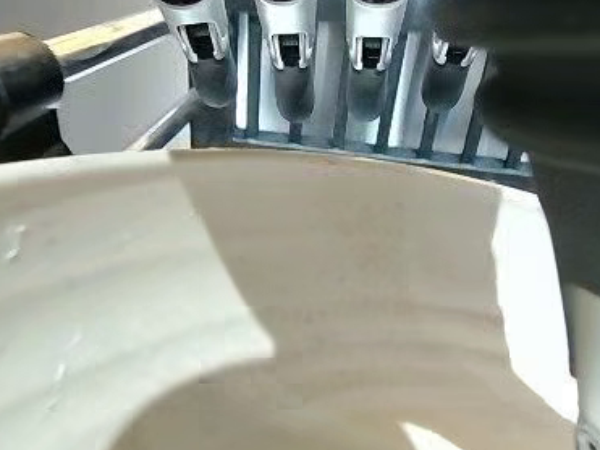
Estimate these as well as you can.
**Is point [97, 237] more than 10 in from where the picture was taken? Yes or no?**
no

**How distant is point [278, 373] from point [595, 167]? Use a full sentence.**
A string stretched from point [595, 167] to point [278, 373] would measure 3 in.

**If I'm looking through this camera, how far away is point [387, 23]? Use a full sentence.**
The range from the camera to point [387, 23] is 6 in.

**Estimate depth: point [278, 373]. Use a full sentence.**
Seen from the camera, point [278, 373] lies at a depth of 5 in.

